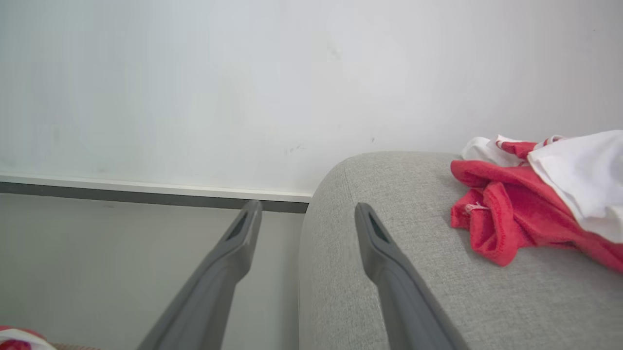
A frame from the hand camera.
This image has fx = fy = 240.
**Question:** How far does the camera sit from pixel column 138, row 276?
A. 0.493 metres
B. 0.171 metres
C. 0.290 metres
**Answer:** A.

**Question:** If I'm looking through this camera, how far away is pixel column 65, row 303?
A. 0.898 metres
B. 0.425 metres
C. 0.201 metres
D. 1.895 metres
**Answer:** B.

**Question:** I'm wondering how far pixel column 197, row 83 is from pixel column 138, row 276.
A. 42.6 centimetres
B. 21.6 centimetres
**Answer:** A.

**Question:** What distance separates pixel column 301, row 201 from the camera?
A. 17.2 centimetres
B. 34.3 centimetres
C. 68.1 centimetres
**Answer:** C.

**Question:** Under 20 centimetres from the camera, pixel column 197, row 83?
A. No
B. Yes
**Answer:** A.

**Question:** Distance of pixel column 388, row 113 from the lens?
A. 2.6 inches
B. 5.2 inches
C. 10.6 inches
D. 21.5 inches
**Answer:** D.

